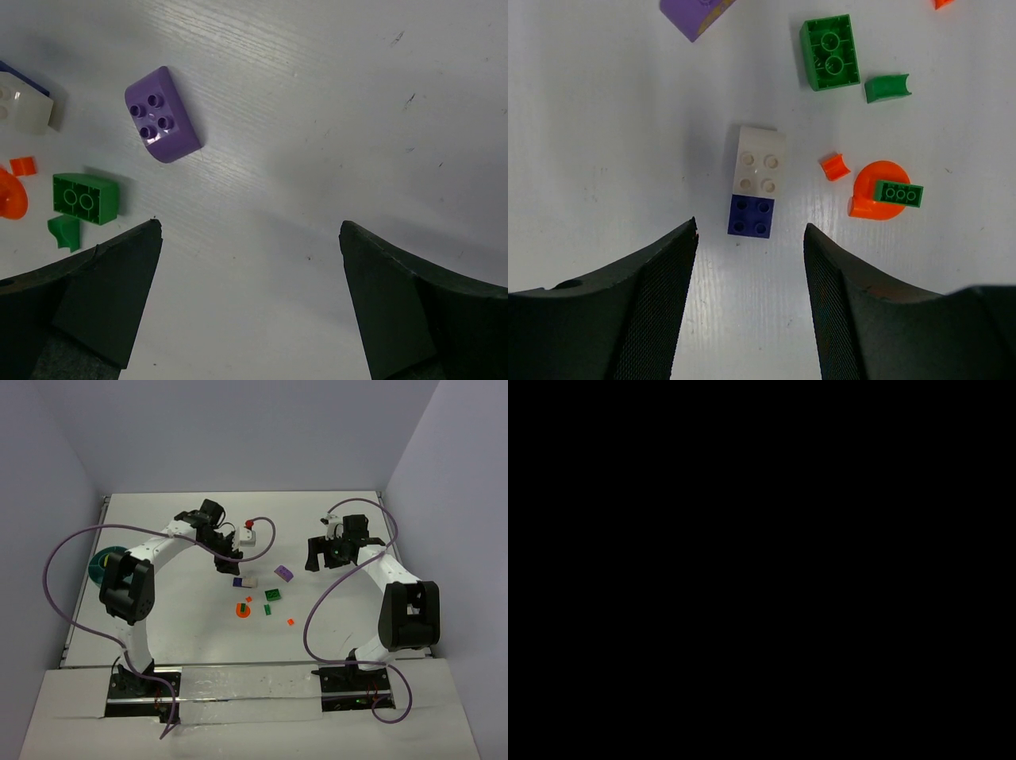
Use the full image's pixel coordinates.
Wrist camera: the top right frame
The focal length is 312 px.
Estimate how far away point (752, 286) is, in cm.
24.3
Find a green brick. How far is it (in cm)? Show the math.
Position in the image: (830, 52)
Edge pixels: (823, 18), (835, 88)
Apparent size = √((835 − 823)² + (88 − 18)²) = 71 px
Actual size ≈ 4.7 cm
Distance from the camera = focal length × actual size / apparent size = 312 × 4.7 / 71 = 20.7 cm
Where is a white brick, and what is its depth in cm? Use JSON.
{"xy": [760, 160], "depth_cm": 20.6}
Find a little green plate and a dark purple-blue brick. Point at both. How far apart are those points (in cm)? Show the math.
Little green plate: pixel (898, 192), depth ≈ 22.3 cm
Dark purple-blue brick: pixel (751, 216), depth ≈ 22.8 cm
Offset across the image ≈ 10.7 cm
Depth offset = 22.8 − 22.3 = 0.5 cm
Distance = √(offset across the image² + depth offset²) = √(10.7² + 0.5²) = 10.7 cm
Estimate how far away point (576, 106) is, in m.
0.219
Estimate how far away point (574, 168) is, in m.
0.223
